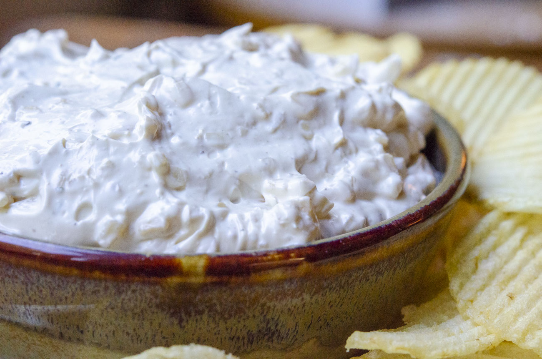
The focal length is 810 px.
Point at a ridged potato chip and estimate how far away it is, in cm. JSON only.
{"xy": [353, 43], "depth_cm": 26.5}
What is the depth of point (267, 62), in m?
0.19
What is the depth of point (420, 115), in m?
0.19
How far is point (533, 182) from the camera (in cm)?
18.9
